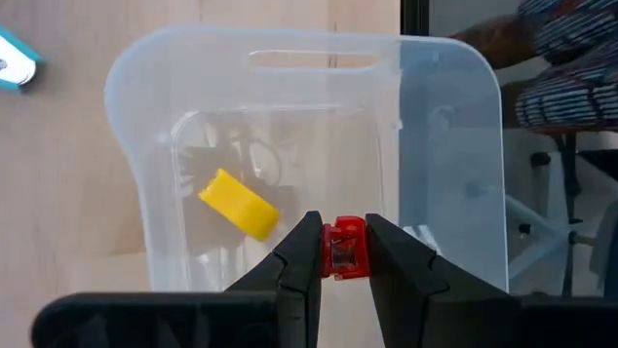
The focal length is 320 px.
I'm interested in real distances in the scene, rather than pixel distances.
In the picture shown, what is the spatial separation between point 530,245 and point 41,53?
1.644 meters

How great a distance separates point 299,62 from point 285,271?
14.6cm

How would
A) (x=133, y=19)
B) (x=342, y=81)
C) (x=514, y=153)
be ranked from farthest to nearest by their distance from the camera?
1. (x=514, y=153)
2. (x=342, y=81)
3. (x=133, y=19)

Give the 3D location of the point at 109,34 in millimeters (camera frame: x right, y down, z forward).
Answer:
(-97, -68, 153)

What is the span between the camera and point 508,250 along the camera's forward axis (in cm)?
140.9

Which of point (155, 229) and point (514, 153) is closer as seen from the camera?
point (155, 229)

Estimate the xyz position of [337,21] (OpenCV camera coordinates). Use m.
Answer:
(0.017, -0.092, 0.191)

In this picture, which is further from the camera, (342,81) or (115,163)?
(342,81)

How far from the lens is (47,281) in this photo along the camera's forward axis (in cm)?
14.9

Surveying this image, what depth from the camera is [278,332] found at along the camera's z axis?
37mm

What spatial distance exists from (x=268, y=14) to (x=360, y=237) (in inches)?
5.64

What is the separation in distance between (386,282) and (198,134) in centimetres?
13.0

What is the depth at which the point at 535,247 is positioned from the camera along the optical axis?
4.318ft

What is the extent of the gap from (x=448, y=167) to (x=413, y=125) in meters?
0.050

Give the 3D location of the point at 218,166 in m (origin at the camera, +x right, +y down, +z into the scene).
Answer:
(-0.049, -0.004, 0.171)

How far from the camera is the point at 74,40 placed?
14.9 cm

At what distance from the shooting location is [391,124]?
20.4 cm

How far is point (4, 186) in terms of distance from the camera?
143 millimetres

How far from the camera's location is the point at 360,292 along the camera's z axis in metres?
0.202

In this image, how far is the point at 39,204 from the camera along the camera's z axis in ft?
0.482

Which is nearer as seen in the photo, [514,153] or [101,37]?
[101,37]

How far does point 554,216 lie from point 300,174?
5.293ft

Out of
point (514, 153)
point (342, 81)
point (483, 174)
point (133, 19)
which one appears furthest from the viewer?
point (514, 153)
